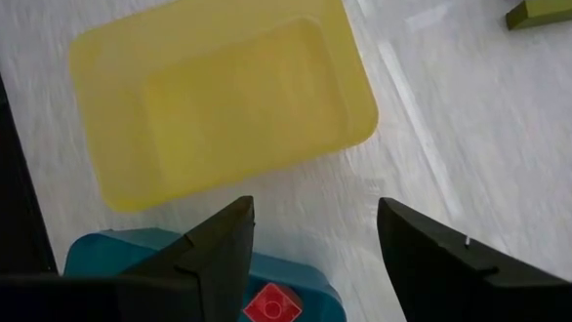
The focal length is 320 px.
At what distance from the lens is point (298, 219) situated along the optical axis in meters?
0.265

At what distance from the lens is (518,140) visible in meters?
0.245

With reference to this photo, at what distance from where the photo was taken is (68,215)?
0.290 metres

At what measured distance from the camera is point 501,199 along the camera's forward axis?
0.809 ft

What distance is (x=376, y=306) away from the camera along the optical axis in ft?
0.842

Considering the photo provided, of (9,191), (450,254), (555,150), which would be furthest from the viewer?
(9,191)

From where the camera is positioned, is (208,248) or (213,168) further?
(213,168)

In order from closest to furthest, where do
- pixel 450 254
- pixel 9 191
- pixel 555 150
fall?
1. pixel 450 254
2. pixel 555 150
3. pixel 9 191

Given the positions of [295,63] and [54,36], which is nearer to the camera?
[295,63]

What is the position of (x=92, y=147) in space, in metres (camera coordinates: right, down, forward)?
(-0.174, -0.012, 0.285)

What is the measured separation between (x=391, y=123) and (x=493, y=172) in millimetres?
88

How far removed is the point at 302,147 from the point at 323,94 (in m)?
0.048

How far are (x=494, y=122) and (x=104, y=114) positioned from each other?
329mm

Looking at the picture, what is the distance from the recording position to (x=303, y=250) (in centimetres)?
26.4

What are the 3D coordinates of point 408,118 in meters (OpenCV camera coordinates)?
(0.099, -0.034, 0.255)

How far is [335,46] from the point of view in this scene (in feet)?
0.858

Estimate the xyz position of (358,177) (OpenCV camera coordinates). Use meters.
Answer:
(0.059, 0.013, 0.259)

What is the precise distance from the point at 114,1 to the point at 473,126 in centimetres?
33.0

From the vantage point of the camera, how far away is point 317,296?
0.248 m

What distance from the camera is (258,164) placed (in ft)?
0.881

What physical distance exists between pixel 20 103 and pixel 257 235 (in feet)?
0.842

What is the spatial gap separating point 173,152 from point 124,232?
0.076 metres
